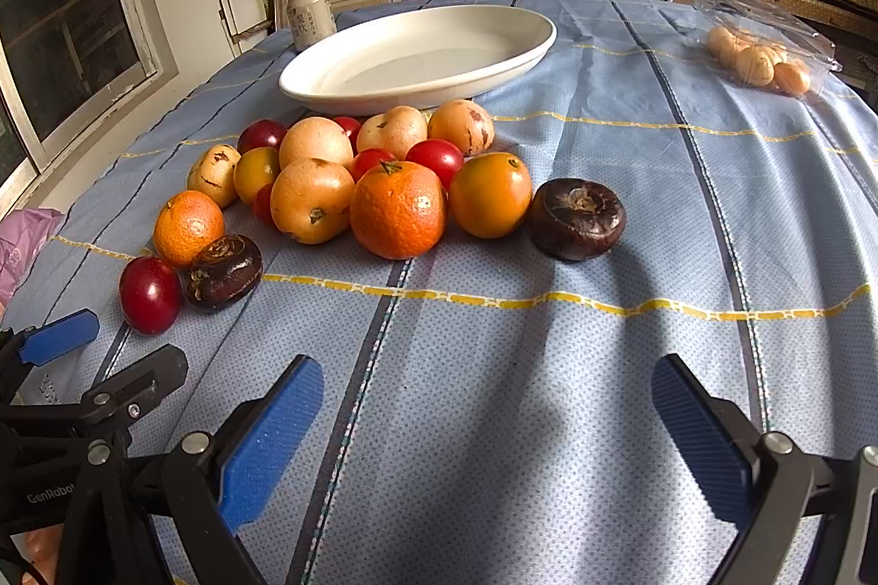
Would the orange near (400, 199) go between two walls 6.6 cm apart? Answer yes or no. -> yes
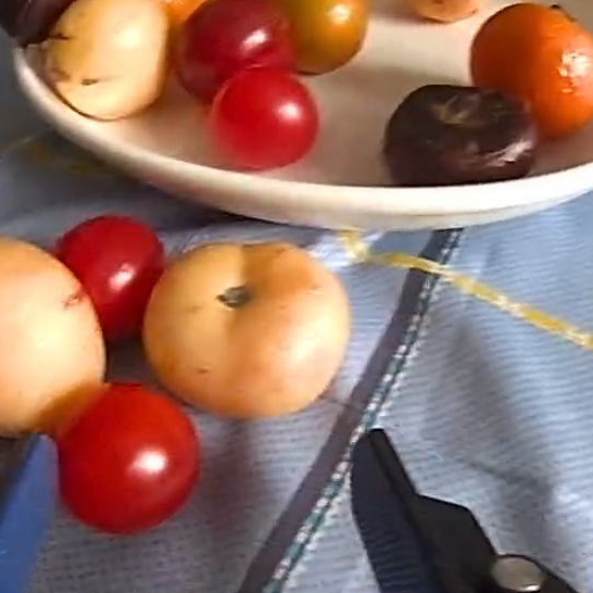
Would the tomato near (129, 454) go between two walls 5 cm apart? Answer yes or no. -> yes
